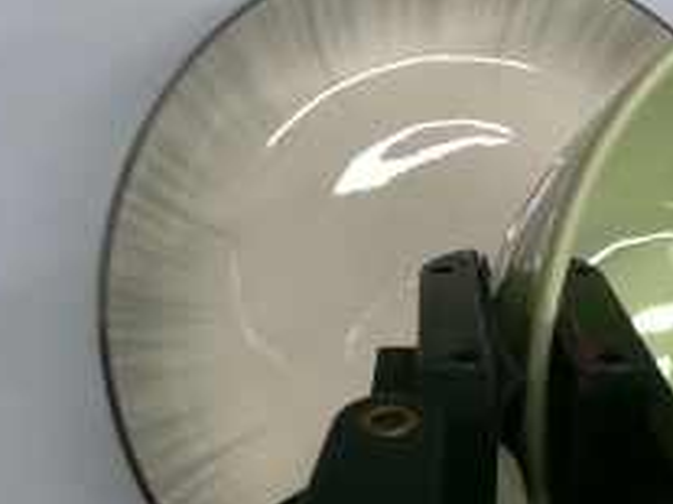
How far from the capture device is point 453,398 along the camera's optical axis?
7.7cm

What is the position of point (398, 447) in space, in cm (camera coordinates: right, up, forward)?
(0.6, -1.9, 6.7)

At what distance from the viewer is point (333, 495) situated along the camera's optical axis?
0.204 ft

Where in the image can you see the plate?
[284, 193]

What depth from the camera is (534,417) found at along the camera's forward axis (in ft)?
0.271

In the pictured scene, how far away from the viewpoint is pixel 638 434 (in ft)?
0.234

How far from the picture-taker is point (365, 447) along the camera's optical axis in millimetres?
68

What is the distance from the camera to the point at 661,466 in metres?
0.064

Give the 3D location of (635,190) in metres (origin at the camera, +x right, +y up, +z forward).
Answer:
(0.074, 0.015, 0.167)

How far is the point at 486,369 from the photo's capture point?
0.076 meters

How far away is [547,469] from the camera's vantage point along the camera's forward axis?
82 mm
